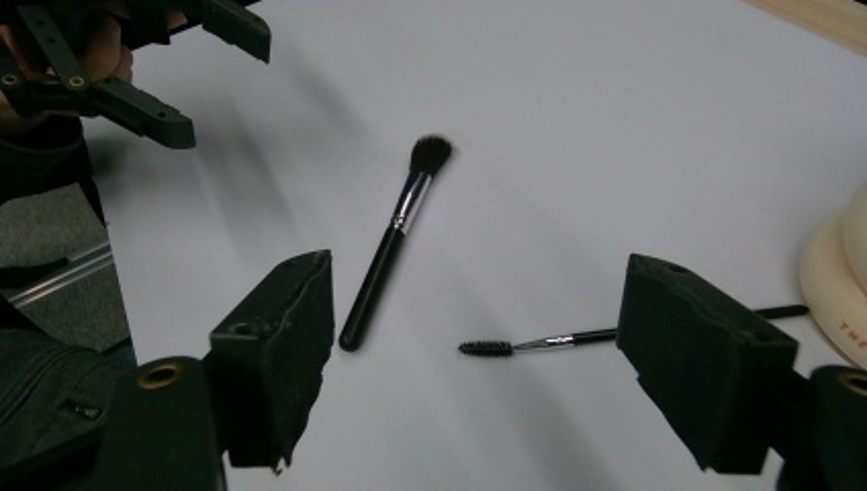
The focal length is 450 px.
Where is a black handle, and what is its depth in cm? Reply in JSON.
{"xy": [358, 318], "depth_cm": 23.7}
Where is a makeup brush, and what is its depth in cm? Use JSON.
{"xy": [432, 150], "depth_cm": 29.5}
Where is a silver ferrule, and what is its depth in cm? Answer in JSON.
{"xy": [420, 179], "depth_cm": 28.7}
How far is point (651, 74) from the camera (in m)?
0.321
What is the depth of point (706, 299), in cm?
7.8
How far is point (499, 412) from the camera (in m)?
0.210
